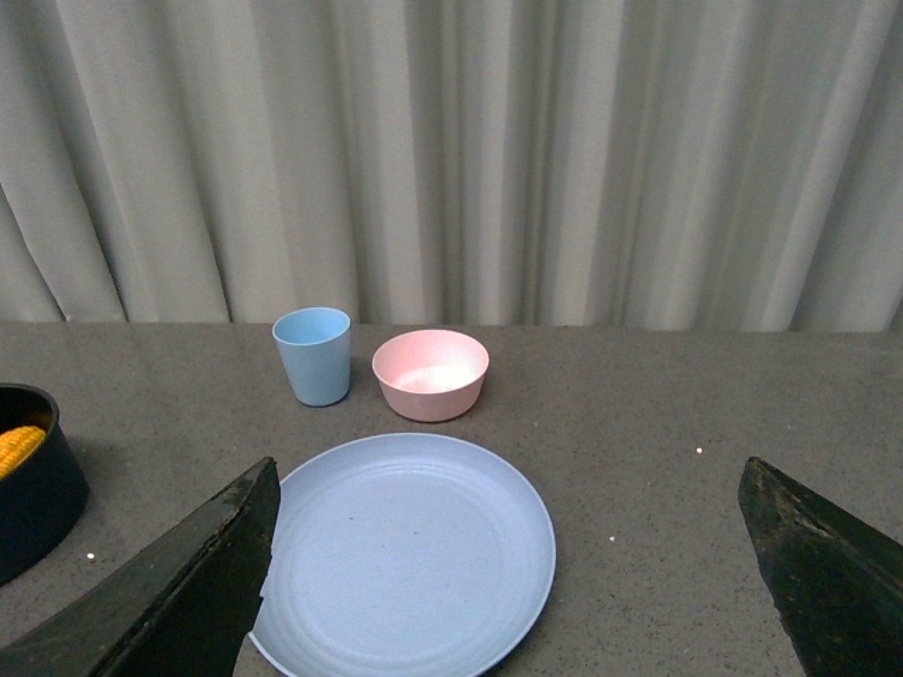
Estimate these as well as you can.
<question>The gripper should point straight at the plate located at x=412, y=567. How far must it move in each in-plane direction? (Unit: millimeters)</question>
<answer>That's 37mm to the left and 271mm down.</answer>
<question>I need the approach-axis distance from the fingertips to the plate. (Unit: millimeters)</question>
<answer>Approx. 193mm.</answer>
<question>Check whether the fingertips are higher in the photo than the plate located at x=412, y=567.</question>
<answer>Yes.</answer>
